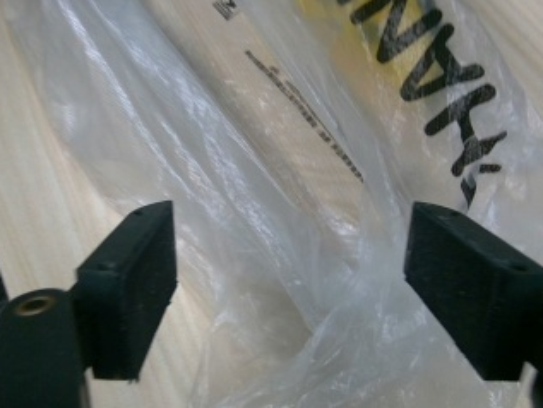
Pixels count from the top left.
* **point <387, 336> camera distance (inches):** 6.5
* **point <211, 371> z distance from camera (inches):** 6.6
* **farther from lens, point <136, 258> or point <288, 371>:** point <288, 371>
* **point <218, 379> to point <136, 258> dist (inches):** 4.7
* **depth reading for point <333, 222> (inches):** 7.0
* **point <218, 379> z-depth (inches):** 6.6
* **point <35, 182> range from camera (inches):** 7.6
